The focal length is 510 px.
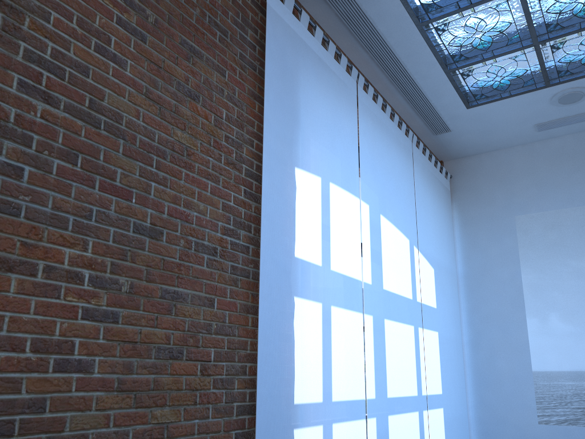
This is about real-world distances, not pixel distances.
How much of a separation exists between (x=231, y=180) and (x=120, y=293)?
3.24ft

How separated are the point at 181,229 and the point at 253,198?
2.14 feet

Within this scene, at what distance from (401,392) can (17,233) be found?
339 cm

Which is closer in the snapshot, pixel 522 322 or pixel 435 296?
pixel 435 296

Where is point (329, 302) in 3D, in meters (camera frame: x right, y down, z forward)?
(0.25, 0.42, 3.42)

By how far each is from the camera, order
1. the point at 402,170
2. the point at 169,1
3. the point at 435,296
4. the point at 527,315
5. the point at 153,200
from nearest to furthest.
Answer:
the point at 153,200 < the point at 169,1 < the point at 402,170 < the point at 435,296 < the point at 527,315

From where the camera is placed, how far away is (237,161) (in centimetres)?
289

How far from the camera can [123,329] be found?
6.83 feet

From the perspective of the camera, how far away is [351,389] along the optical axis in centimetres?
351

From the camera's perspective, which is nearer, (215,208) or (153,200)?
(153,200)

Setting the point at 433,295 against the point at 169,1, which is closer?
the point at 169,1

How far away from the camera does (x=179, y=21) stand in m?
2.64

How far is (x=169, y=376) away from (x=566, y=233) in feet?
16.7

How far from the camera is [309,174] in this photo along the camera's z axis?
3.43m

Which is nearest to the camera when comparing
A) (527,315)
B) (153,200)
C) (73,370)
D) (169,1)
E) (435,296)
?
(73,370)

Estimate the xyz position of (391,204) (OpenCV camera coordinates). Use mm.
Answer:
(906, -320, 4656)

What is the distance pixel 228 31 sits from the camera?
299 centimetres

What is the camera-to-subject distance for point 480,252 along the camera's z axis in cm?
621

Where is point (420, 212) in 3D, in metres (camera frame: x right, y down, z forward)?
(1.35, -0.29, 5.35)

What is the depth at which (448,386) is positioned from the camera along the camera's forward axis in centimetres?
536

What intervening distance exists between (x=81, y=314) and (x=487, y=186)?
18.3 ft

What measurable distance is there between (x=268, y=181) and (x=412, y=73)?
2.52 meters

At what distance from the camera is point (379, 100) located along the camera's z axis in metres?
4.74
